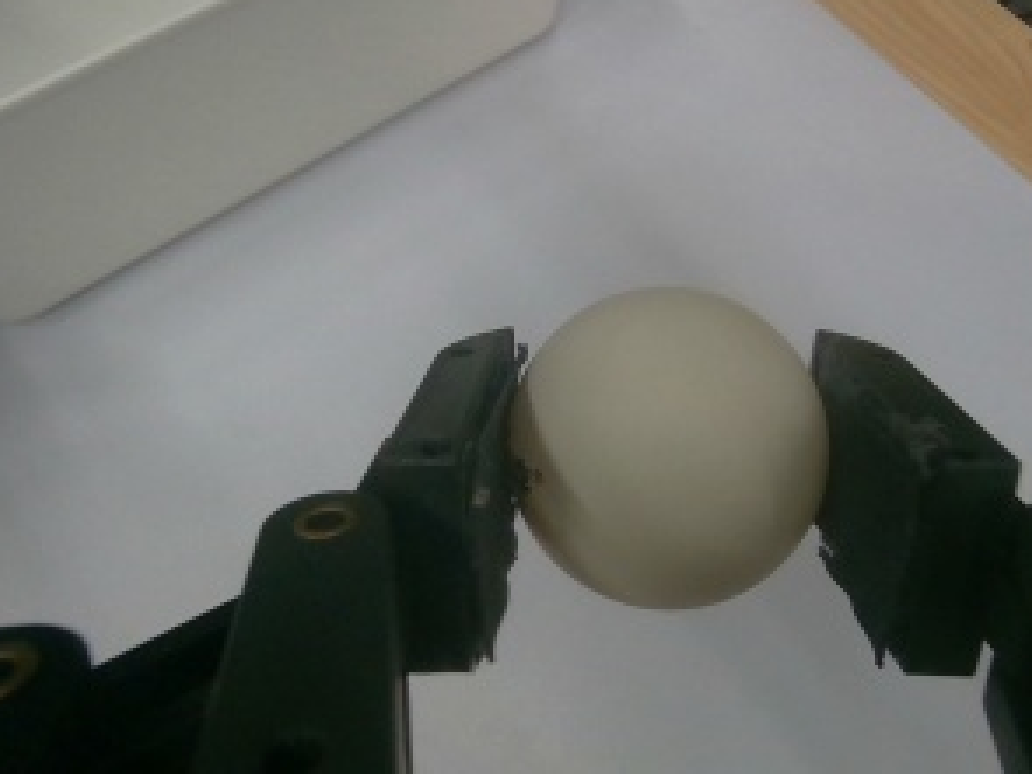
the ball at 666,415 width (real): 3.6 cm.
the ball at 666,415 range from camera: 8.7 cm.
